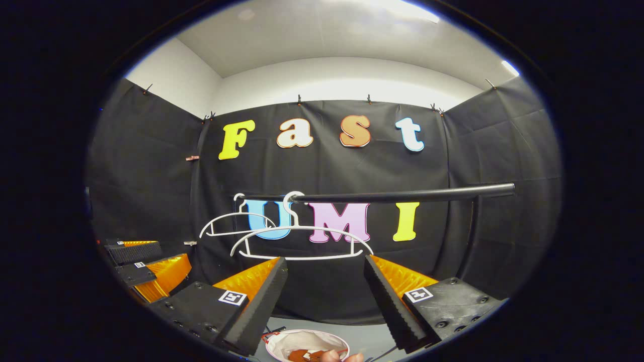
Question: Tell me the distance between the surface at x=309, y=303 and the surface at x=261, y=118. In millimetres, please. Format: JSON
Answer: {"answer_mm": 1584}

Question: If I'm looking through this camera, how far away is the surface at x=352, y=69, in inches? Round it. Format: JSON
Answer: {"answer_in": 51}

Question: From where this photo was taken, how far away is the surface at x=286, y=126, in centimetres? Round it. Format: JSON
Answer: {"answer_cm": 101}

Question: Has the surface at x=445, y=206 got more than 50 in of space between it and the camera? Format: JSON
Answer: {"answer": false}

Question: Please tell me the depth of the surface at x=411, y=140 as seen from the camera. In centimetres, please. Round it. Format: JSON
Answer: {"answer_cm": 97}

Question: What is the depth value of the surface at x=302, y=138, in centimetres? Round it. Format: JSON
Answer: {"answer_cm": 99}

